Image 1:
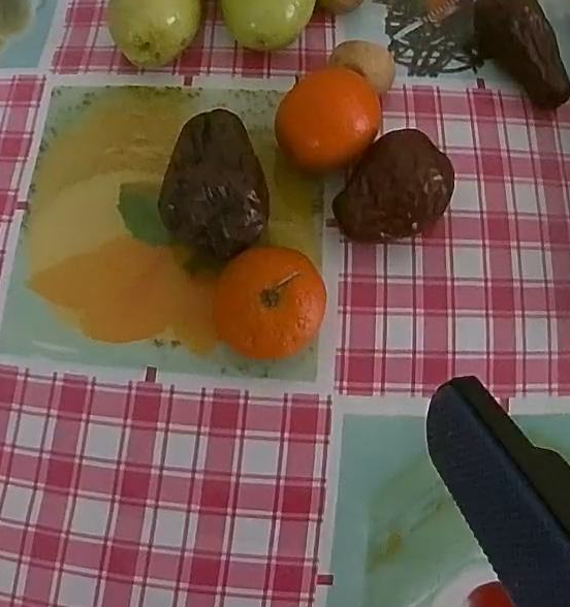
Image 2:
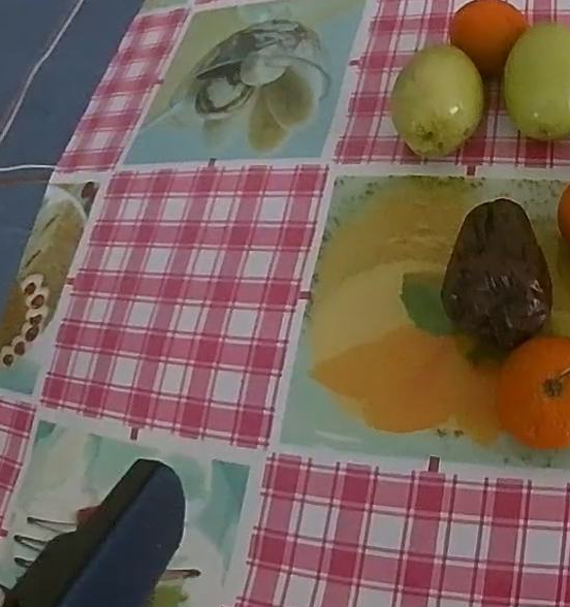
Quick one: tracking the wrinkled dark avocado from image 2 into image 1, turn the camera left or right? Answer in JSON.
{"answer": "left"}
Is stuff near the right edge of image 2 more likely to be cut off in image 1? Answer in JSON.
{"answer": "no"}
